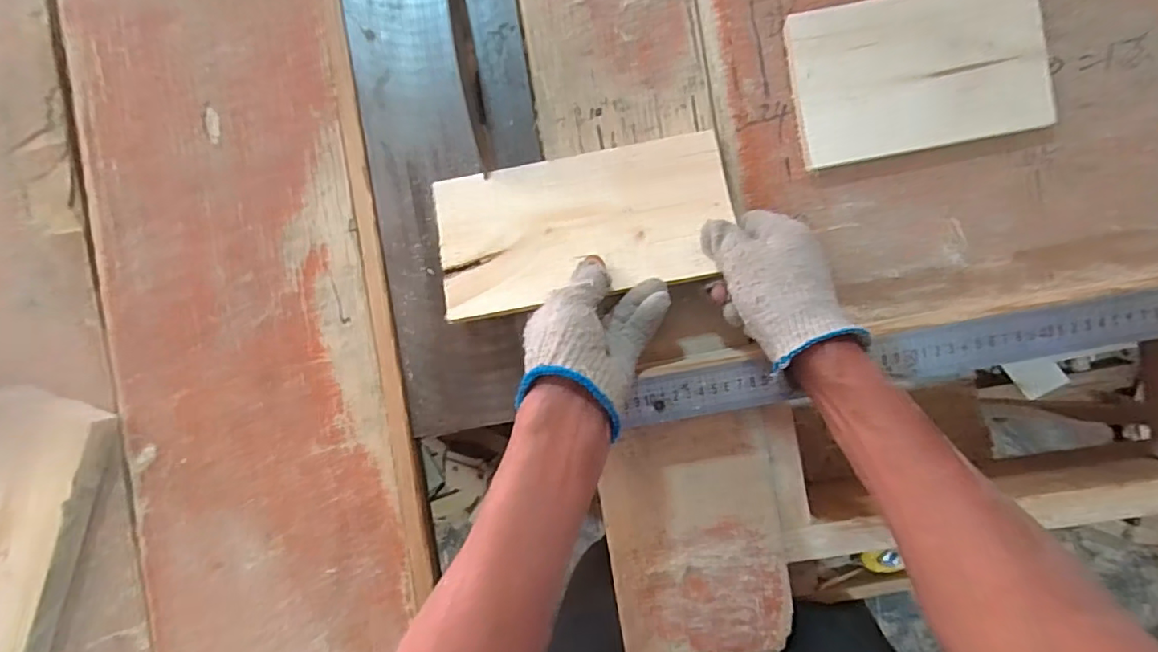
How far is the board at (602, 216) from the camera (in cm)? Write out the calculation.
Edges: (439, 251), (730, 196)
Real size ≈ 24.1 cm
Size in pixels = √((730 - 439)² + (251 - 196)²) = 296 px
Focal length ≈ 560 px
Distance from the camera = focal length · real size / size in pixels = 560 · 24.1 / 296 = 45.6 cm
